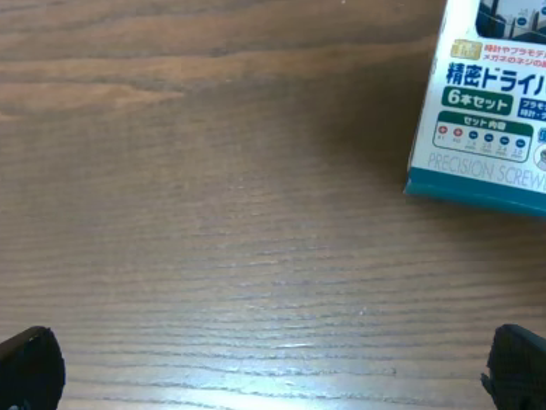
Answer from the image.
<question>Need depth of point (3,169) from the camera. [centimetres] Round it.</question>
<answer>About 26 cm</answer>
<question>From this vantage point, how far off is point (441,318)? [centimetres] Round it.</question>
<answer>About 21 cm</answer>
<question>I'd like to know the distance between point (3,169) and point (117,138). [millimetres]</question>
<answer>About 74 mm</answer>
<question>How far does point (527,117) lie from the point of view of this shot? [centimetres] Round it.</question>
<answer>About 19 cm</answer>
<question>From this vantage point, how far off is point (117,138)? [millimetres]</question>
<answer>About 252 mm</answer>
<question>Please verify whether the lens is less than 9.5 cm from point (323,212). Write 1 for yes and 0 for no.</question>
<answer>0</answer>
